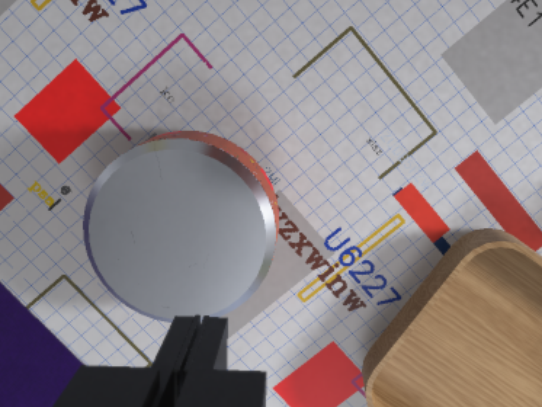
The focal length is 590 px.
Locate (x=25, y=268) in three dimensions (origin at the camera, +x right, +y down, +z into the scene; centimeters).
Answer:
(-12.2, 3.2, 30.8)

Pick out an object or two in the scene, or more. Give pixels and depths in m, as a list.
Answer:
- can (182, 226): 0.260 m

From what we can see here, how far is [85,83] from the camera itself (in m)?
0.28

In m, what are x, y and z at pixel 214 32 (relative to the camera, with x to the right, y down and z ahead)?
(-0.026, -0.079, 0.273)

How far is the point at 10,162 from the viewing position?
0.29m

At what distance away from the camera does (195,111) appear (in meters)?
0.28

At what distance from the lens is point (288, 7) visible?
0.27 metres

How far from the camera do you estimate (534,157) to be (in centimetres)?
27.7

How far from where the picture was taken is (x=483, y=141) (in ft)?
0.91

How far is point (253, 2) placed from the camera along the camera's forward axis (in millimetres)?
269

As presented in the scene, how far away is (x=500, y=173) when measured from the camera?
0.28 meters
